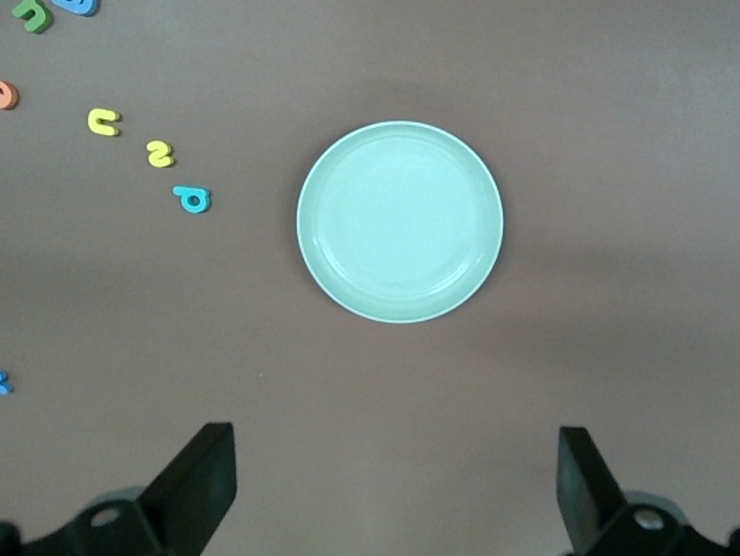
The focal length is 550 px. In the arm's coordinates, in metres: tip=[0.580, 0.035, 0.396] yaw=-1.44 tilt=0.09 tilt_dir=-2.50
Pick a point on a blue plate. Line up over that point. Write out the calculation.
Blue plate: pixel (401, 215)
Going straight down, the gripper lands at: (405, 220)
Offset right in the image ≈ -0.004 m
Offset up in the image ≈ 0.006 m
Image right, in the arm's axes = (cos(yaw), sin(yaw)) = (cos(-1.44), sin(-1.44)) = (0.130, -0.991)
Image up, in the arm's axes = (-sin(yaw), cos(yaw)) = (0.991, 0.130)
Move = offset right · image right + offset up · image up = -0.004 · (0.130, -0.991) + 0.006 · (0.991, 0.130) = (0.005, 0.005) m
Goal = tip + move = (0.580, 0.035) + (0.005, 0.005) = (0.585, 0.040) m
Length of the move = √(0.005² + 0.005²) = 0.007 m
Lined up to begin with (within 0.02 m)? 0.007 < 0.02, so yes
